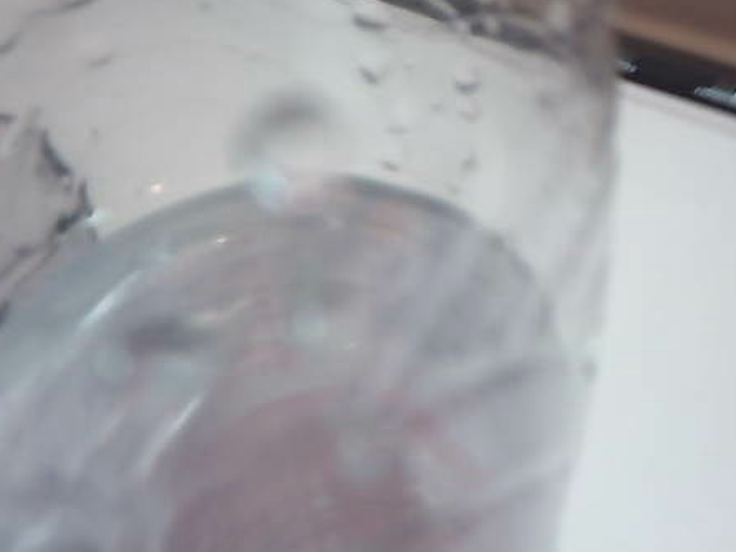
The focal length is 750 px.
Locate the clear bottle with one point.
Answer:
(254,406)

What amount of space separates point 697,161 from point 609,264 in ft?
0.296

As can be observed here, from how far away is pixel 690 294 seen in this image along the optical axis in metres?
0.266

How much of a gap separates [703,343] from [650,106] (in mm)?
161

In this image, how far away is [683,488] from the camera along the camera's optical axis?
0.679 feet

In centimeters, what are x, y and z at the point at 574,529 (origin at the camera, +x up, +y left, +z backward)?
(-6.7, -5.4, -19.9)

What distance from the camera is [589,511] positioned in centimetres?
20.2

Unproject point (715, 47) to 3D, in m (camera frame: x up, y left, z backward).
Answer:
(0.130, -0.197, -0.417)

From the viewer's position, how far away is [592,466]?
0.212 meters

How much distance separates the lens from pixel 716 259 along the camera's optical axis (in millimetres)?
280

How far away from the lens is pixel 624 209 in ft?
0.993

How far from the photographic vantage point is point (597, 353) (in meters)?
0.245

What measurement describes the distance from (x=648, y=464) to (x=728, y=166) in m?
0.173

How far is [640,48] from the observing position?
0.418 metres

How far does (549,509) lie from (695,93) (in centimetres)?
26.2
